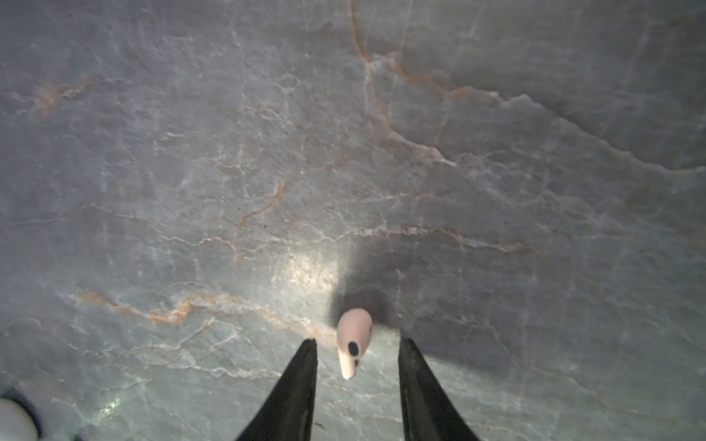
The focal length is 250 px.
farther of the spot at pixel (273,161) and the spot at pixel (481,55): the spot at pixel (273,161)
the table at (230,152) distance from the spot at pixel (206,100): 2.0 cm
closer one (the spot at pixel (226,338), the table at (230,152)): the table at (230,152)
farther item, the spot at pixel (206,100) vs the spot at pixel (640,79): the spot at pixel (206,100)
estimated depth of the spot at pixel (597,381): 8.5 cm
